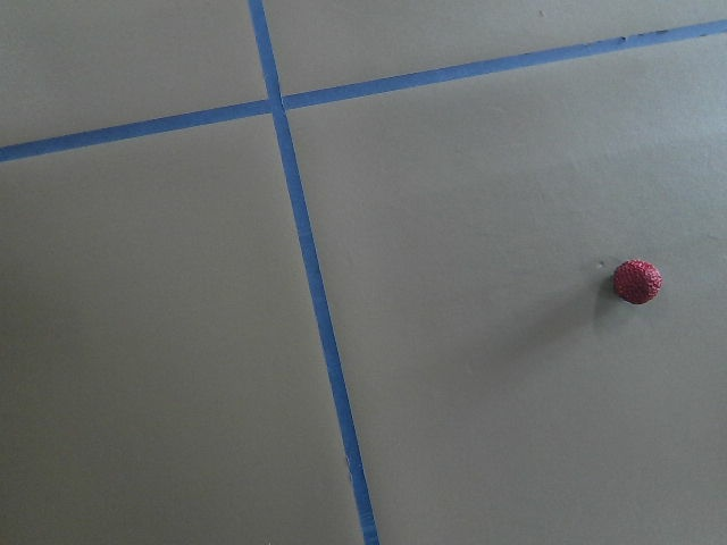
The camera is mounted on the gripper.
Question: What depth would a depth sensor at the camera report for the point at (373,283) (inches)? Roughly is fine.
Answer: Roughly 15 inches from the viewpoint.

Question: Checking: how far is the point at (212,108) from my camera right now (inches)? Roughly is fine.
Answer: Roughly 14 inches.

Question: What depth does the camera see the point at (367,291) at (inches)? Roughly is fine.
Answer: That's 14 inches.

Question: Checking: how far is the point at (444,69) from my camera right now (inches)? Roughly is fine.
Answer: Somewhere near 15 inches.

